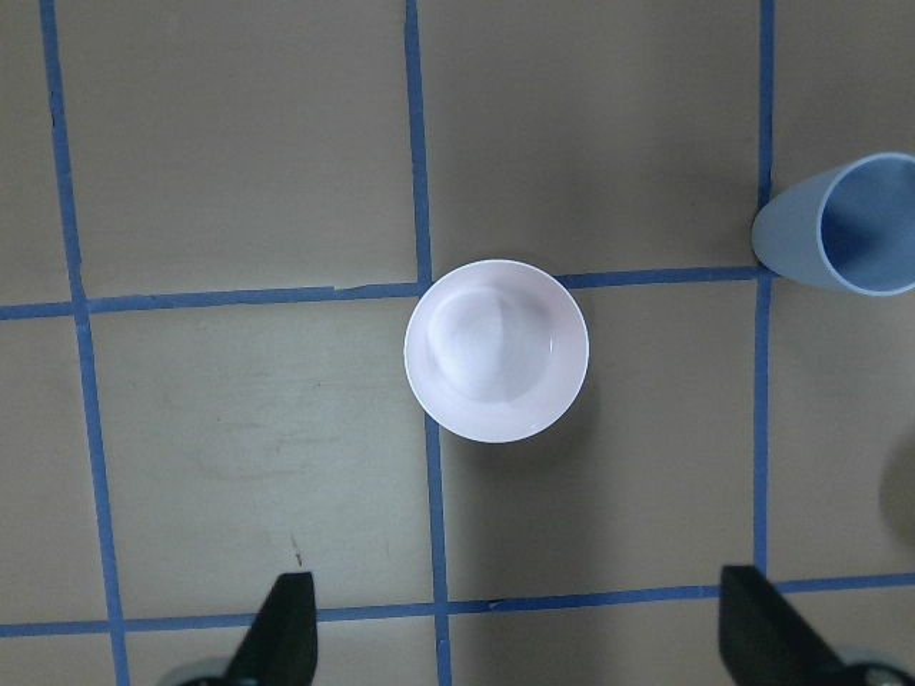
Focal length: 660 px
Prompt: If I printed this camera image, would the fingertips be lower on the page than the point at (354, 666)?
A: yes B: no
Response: B: no

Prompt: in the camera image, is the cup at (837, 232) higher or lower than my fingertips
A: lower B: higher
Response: B: higher

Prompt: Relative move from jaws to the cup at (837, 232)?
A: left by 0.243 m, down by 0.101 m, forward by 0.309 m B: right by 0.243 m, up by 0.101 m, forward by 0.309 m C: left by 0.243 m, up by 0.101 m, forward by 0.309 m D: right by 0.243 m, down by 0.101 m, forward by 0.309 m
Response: B: right by 0.243 m, up by 0.101 m, forward by 0.309 m

